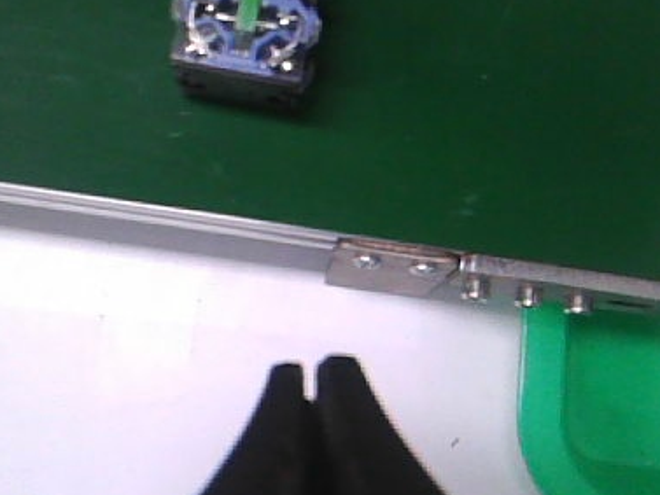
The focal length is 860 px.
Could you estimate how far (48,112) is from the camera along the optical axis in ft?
0.74

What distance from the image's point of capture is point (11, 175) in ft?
0.73

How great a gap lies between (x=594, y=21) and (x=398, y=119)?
0.06 meters

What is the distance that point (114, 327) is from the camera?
0.28 m

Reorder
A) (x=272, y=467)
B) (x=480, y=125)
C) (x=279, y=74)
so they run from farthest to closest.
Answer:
(x=480, y=125)
(x=279, y=74)
(x=272, y=467)

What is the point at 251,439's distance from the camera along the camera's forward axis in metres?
0.09

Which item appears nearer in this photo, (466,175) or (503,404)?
(466,175)

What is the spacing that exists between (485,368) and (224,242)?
97 mm

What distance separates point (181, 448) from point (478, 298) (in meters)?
0.11

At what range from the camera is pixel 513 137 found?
236 mm

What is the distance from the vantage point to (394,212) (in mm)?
230

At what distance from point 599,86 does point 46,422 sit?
0.647 ft

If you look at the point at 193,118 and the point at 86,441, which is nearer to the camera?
the point at 193,118

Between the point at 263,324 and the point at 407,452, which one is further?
the point at 263,324

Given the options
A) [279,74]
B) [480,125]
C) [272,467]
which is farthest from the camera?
[480,125]

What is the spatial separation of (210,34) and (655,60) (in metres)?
0.12

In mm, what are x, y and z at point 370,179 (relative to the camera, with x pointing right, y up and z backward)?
(11, 18, -231)

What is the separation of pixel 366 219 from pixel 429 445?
9.6 cm

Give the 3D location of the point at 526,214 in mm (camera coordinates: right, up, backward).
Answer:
(53, 9, -233)

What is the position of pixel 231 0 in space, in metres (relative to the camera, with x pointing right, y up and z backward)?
(-0.025, 0.062, -0.213)

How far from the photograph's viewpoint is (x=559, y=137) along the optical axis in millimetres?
237

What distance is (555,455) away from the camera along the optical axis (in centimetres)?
26.3

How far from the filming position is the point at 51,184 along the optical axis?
22.3 centimetres
